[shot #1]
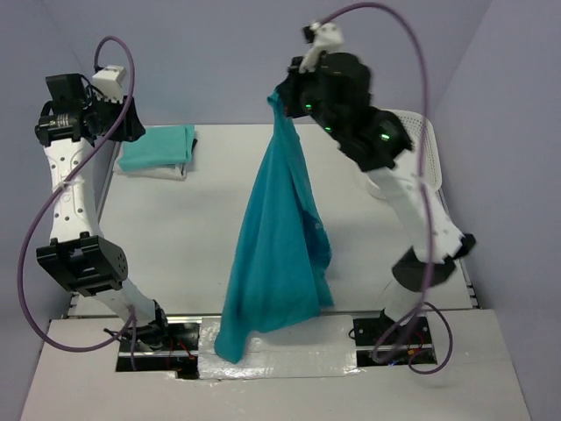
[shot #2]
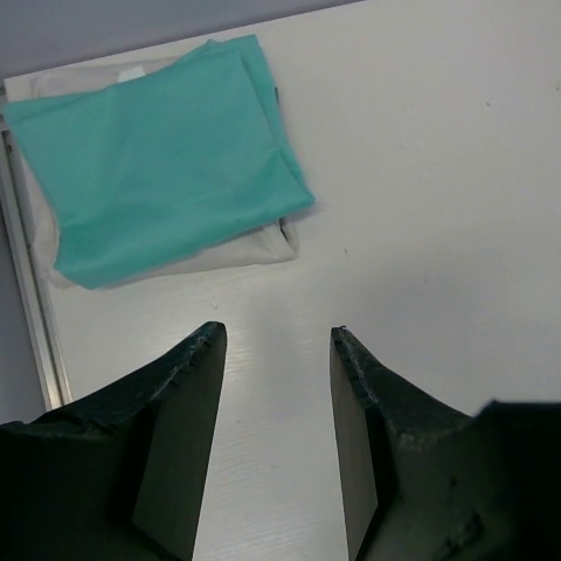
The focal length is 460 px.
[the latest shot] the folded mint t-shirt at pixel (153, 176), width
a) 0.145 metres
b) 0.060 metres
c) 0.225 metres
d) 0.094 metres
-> c) 0.225 metres
